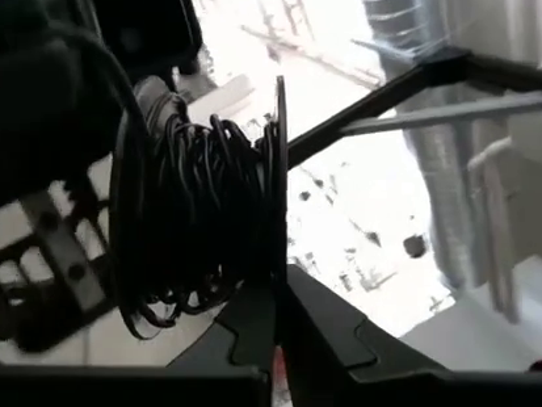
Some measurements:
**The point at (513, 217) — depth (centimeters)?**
264.9 cm

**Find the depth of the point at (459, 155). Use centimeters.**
307.0 cm

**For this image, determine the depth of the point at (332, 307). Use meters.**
0.079 m

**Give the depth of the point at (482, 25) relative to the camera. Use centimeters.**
252.7 cm

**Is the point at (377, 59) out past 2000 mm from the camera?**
Yep

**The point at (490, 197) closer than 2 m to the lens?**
Nope

